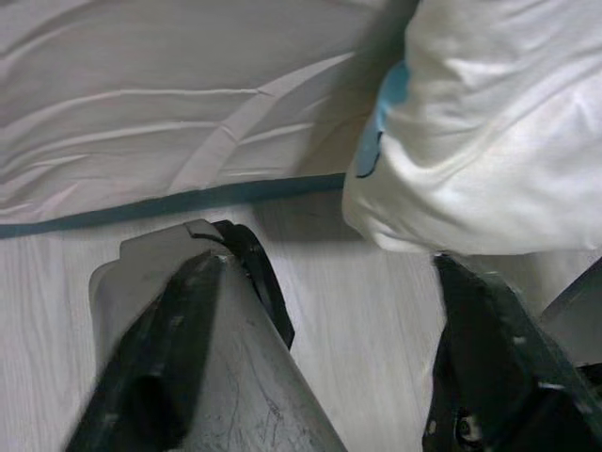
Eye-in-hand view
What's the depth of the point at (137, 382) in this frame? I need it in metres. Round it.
0.07 metres
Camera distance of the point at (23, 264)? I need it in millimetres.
513 millimetres
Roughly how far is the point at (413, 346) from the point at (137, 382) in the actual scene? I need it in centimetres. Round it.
58 centimetres
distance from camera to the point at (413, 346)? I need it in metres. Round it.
0.59 metres
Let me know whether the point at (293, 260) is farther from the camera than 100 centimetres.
no
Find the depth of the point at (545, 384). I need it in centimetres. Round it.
6 centimetres
